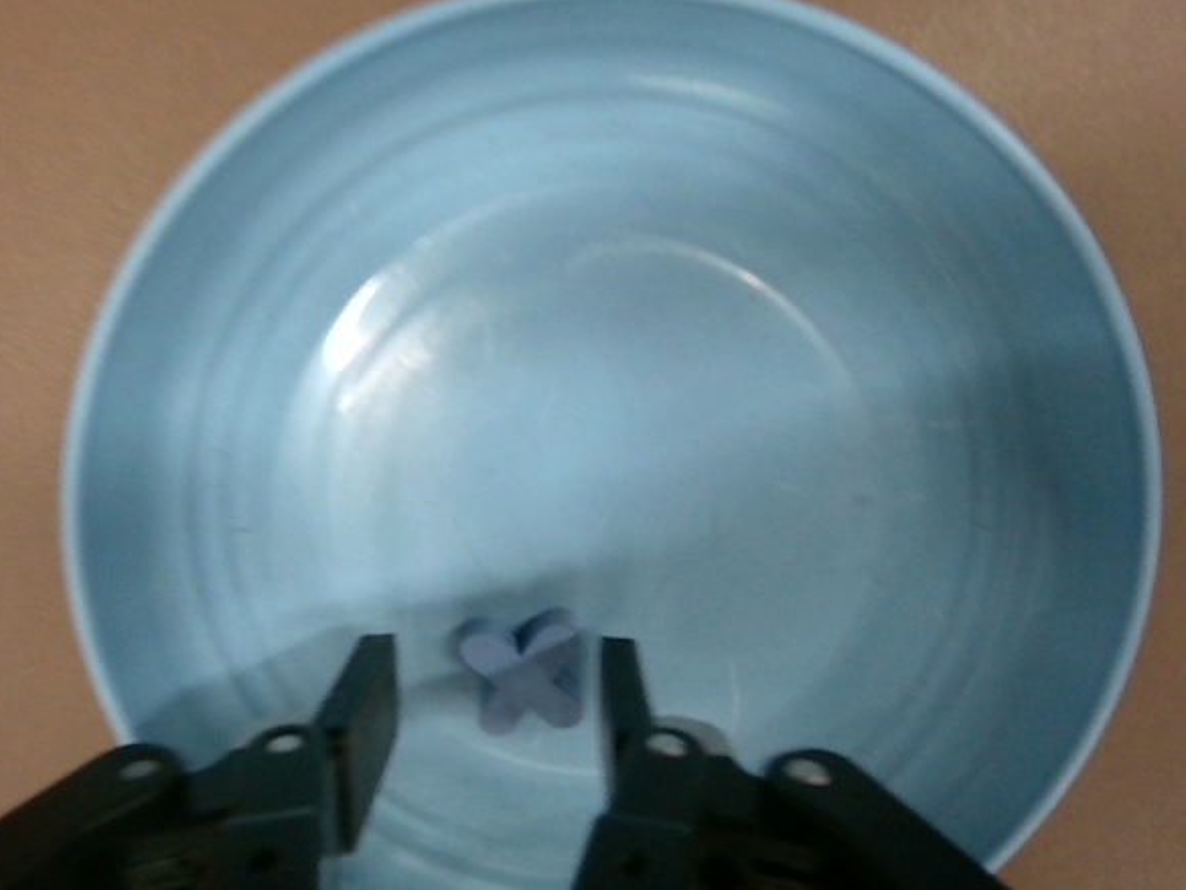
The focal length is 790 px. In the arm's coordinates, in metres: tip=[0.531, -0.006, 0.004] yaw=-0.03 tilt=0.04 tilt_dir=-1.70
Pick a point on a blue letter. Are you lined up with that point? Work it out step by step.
Blue letter: pixel (515, 668)
Going straight down, the gripper lands at: (495, 703)
Offset right in the image ~ 0.005 m
Offset up in the image ~ 0.008 m
Image right, in the arm's axes = (cos(yaw), sin(yaw)) = (cos(-0.03), sin(-0.03)) = (1.000, -0.030)
Image up, in the arm's axes = (-sin(yaw), cos(yaw)) = (0.030, 1.000)
Move = offset right * image right + offset up * image up = 0.005 * (1.000, -0.030) + 0.008 * (0.030, 1.000) = (0.005, 0.008) m
Goal = tip + move = (0.531, -0.006) + (0.005, 0.008) = (0.536, 0.002) m
Distance to move = sqrt(0.005**2 + 0.008**2) = 0.009 m
Lined up (within 0.02 m)? 0.009 < 0.02, so yes
